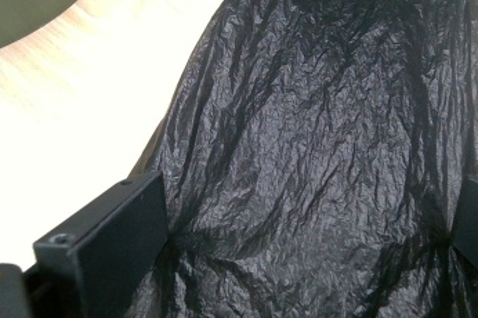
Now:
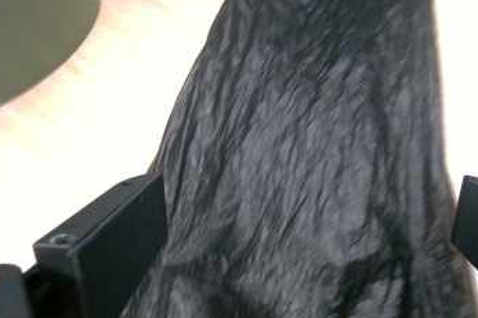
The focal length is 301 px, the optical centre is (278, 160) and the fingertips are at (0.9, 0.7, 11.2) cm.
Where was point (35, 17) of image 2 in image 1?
out of view
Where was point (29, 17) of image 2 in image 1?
out of view
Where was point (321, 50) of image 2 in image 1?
[353, 14]
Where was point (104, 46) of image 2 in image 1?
out of view
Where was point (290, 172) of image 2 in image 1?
[317, 141]
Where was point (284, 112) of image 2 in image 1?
[311, 77]
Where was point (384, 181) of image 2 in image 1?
[423, 159]
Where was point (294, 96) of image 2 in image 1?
[323, 60]
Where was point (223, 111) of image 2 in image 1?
[242, 71]
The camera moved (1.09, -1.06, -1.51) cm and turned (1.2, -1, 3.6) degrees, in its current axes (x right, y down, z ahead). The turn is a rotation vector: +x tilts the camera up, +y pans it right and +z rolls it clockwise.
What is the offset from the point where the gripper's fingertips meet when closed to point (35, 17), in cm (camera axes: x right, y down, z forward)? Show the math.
Match in image 1: out of view, so can't triangulate
Depth by eye ≈ 14.6 cm
Right of the camera = (x − centre x) × depth / focal length = (35 − 278) × 14.6 / 301 = -11.8 cm
Down from the camera = (y − centre y) × depth / focal length = (17 − 160) × 14.6 / 301 = -6.9 cm
From the fingertips = (right, down, depth) − fingertips = (-11.8, -6.9, 14.6) − (0.9, 0.7, 11.2) = (-12.7, -7.6, 3.4) cm
Would the fingertips close on that exact spot? no
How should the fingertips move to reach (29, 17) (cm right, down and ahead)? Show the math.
Match in image 1: out of view, so can't triangulate
Depth by eye ≈ 14.4 cm
Right of the camera = (x − centre x) × depth / focal length = (29 − 278) × 14.4 / 301 = -11.9 cm
Down from the camera = (y − centre y) × depth / focal length = (17 − 160) × 14.4 / 301 = -6.8 cm
From the fingertips = (right, down, depth) − fingertips = (-11.9, -6.8, 14.4) − (0.9, 0.7, 11.2) = (-12.8, -7.5, 3.2) cm
Would the fingertips close on that exact spot? no
